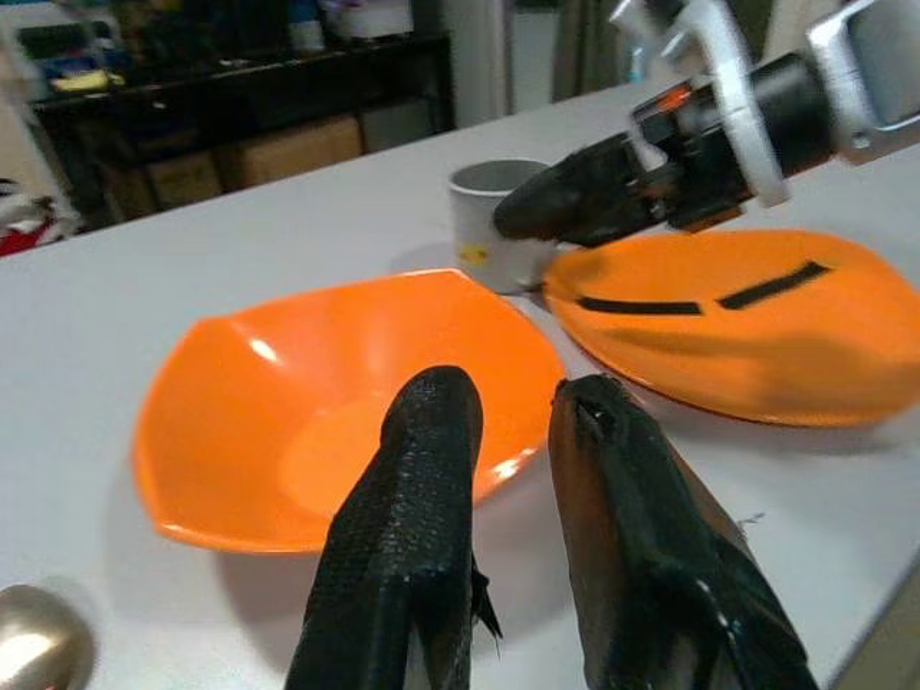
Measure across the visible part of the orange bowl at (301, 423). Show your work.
Physical size ≈ 18.1 cm
Endpoints: (134, 472), (555, 351)
Size in the image = √((555 − 134)² + (472 − 351)²) = 438 px
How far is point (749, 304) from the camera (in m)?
0.391
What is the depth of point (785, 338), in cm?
35.9
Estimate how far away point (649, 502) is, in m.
0.064
